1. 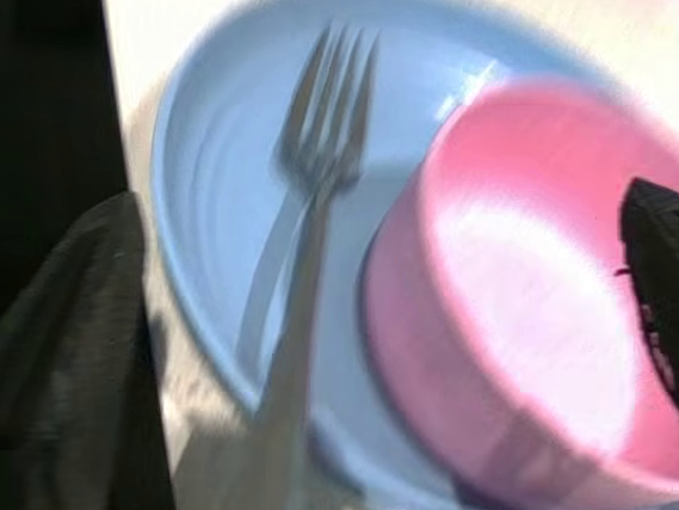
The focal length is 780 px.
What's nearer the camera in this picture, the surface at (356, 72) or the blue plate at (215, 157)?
blue plate at (215, 157)
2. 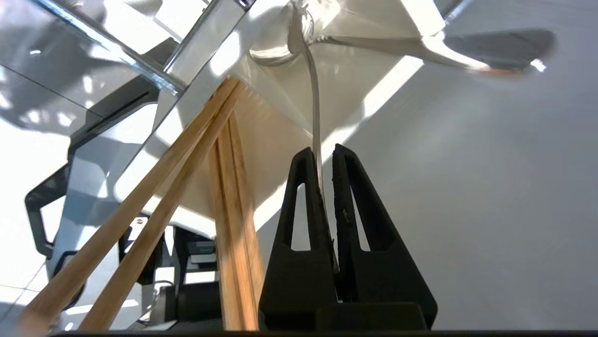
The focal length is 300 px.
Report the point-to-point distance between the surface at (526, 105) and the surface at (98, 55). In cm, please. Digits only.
74.6
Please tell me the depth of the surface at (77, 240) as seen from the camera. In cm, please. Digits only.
54.5
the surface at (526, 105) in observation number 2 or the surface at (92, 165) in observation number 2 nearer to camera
surface at (526, 105) in observation number 2
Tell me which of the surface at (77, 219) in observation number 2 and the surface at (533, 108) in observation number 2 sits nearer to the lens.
surface at (533, 108) in observation number 2
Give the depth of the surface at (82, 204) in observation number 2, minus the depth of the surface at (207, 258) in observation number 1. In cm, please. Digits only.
30.4
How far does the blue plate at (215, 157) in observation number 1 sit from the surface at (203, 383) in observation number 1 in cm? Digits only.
6.8
